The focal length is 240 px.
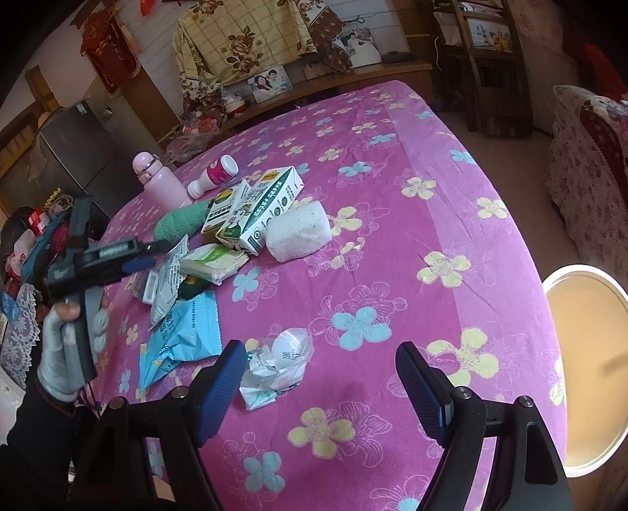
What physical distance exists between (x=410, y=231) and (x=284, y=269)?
0.124 meters

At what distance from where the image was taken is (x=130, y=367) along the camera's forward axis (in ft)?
0.810

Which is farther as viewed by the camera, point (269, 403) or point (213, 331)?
point (213, 331)

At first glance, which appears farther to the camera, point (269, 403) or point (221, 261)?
point (221, 261)

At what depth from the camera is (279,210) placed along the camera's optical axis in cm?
27.1

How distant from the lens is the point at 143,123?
4.358 ft

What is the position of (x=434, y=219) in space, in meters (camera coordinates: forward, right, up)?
(0.201, 0.108, 0.053)

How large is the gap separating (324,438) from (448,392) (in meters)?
0.101

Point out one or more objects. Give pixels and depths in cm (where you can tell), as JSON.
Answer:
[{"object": "crumpled white wrapper", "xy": [281, 363], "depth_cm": 15.1}, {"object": "white-rimmed bin", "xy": [585, 365]}, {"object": "tissue pack", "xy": [216, 261], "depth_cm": 24.4}, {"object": "light blue packet", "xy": [181, 337], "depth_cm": 19.4}, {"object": "white foam block", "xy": [298, 232], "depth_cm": 21.3}, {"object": "pink flowered tablecloth", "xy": [392, 256], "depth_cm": 19.6}]

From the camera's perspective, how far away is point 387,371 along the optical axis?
0.147 metres

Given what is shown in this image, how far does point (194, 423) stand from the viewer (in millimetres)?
61

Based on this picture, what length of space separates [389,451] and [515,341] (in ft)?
0.364

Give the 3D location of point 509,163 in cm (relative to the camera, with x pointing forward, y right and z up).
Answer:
(74.9, 87.2, 51.8)

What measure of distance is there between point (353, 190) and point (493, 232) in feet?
0.530

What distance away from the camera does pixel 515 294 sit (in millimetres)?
136

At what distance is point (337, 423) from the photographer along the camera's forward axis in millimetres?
139

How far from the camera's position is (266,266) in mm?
246

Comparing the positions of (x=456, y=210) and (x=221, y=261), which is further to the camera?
(x=221, y=261)
